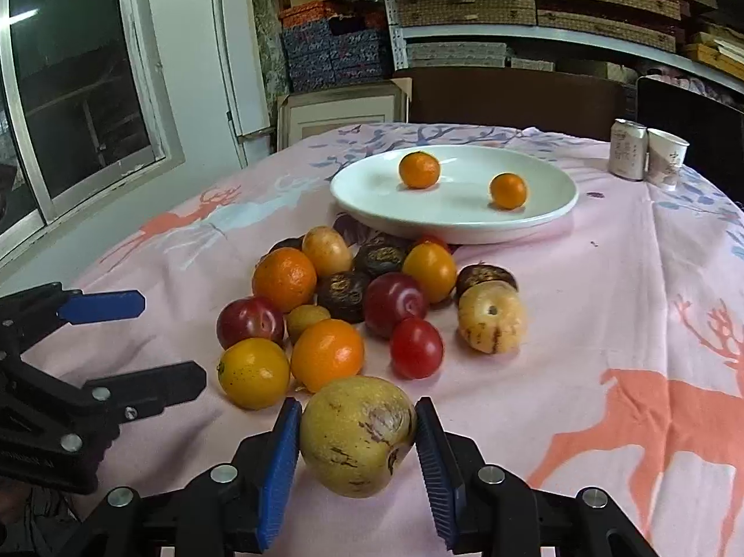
- will need to grip the pale speckled fruit at pixel 358,423, how wide is it
A: 0.04 meters
B: 0.02 meters
C: 0.12 meters
D: 0.07 meters
- A
- Any idea how far the can at pixel 629,135 is from the small orange at pixel 285,276?
A: 0.52 meters
B: 0.24 meters
- A
